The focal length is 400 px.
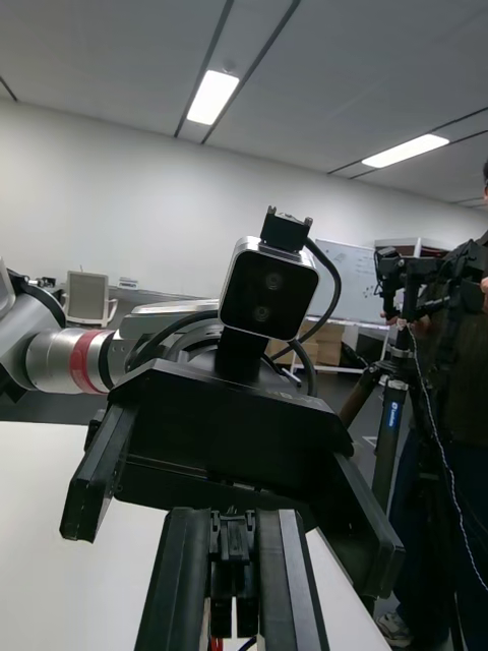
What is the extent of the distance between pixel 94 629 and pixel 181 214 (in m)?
4.582

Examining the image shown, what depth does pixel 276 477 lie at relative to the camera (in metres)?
0.194

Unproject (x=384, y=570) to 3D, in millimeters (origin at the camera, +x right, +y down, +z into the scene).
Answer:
(49, 81, 132)

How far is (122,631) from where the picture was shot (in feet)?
1.614

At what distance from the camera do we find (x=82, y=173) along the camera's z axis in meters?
4.369

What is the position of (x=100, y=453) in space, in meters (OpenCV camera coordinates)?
(-0.048, 0.044, 0.138)

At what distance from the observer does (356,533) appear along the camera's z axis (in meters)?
0.151

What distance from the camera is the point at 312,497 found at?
19.4 centimetres

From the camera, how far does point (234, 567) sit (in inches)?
3.51

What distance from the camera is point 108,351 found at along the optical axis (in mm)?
393

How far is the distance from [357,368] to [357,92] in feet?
10.499

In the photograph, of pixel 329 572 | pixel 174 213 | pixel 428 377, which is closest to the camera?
pixel 329 572

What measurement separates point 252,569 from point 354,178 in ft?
19.178

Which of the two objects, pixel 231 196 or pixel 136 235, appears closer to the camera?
pixel 136 235

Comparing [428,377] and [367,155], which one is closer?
[428,377]

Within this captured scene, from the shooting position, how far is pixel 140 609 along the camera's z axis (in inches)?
20.77

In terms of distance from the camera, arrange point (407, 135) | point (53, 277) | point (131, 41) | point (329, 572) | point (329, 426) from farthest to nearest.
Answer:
point (53, 277), point (407, 135), point (131, 41), point (329, 572), point (329, 426)

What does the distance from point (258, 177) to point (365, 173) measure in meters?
1.400

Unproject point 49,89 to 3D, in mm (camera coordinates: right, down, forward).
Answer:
(-1832, -2304, 3830)

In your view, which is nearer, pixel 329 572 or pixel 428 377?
pixel 329 572

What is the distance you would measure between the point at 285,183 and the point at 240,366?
5202mm

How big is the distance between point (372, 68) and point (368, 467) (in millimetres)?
2855

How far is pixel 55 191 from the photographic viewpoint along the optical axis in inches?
169.16
